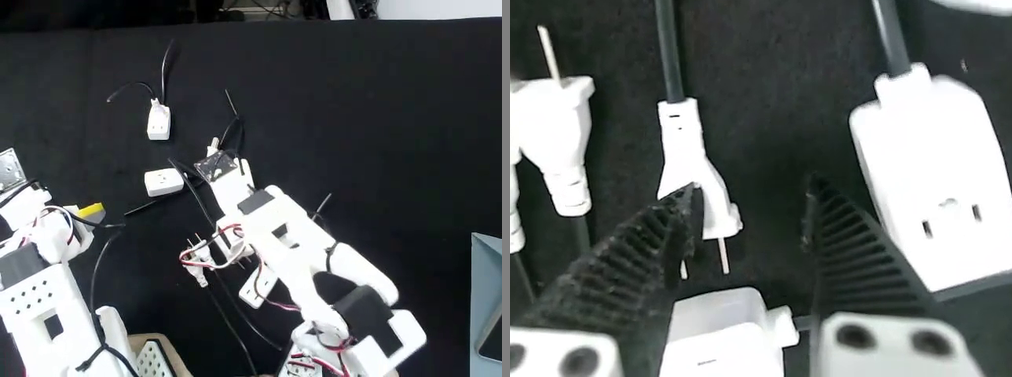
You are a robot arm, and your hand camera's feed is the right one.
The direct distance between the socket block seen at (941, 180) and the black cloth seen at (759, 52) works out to 51 millimetres.
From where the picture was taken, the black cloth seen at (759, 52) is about 109 millimetres away.
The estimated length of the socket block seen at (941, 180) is 53 millimetres.
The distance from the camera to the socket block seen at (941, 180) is 102 millimetres.
